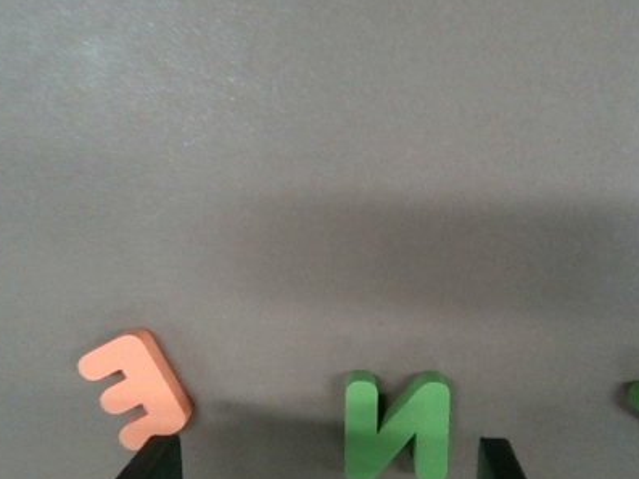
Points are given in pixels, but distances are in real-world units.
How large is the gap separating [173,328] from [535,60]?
128mm

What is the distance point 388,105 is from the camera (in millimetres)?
172

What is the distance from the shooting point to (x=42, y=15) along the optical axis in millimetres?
174

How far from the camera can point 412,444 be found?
18.2 cm

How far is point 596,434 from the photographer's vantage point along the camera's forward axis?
0.181 meters

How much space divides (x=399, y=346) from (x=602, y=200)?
72 millimetres

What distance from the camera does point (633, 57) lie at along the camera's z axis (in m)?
0.166

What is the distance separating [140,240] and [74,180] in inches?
0.96

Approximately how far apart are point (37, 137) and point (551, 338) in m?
0.157

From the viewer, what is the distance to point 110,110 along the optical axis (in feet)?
0.579

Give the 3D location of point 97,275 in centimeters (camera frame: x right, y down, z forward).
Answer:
(-6.3, 1.0, 18.3)

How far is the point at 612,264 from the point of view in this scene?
0.174 meters

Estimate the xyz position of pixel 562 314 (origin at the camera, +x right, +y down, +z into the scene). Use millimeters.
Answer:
(71, 22, 177)

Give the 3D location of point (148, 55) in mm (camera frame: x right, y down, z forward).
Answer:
(-46, -50, 174)

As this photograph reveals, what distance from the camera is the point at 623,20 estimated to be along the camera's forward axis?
0.543 feet

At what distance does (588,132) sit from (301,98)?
0.265 ft

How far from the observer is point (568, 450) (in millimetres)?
183

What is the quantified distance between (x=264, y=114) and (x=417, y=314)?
0.071 meters
